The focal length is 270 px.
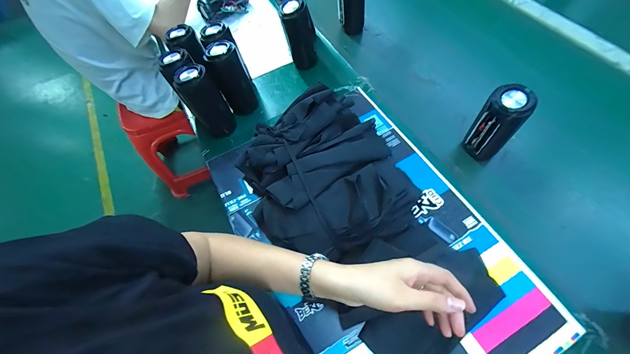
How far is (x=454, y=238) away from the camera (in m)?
0.444

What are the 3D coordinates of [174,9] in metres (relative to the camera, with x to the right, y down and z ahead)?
(-0.343, -0.407, 0.662)

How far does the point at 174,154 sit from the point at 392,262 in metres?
1.368

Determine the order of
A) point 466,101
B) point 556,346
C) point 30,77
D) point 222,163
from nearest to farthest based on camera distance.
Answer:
point 556,346 < point 222,163 < point 466,101 < point 30,77

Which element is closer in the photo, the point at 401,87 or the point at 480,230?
the point at 480,230

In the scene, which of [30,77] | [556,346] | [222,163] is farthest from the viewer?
[30,77]

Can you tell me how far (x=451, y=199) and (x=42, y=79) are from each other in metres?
1.766

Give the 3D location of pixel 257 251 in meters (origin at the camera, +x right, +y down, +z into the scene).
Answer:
(-0.077, 0.100, 0.364)

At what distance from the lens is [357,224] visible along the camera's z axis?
404mm

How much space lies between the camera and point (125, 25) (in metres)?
0.603

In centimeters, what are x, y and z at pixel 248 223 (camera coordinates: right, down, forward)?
(-12.1, 8.4, 49.0)

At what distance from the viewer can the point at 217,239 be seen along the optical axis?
0.377m

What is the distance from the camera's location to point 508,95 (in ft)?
1.356

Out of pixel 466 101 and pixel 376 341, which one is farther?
pixel 466 101

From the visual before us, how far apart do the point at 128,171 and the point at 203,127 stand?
3.265 feet

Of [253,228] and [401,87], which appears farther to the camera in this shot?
[401,87]

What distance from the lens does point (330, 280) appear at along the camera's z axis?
0.317m

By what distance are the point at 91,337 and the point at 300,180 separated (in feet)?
0.998

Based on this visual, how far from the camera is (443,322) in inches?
12.44

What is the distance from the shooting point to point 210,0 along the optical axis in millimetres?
676

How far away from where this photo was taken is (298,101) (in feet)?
1.553

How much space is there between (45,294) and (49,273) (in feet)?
0.044

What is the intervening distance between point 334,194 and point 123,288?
0.287m
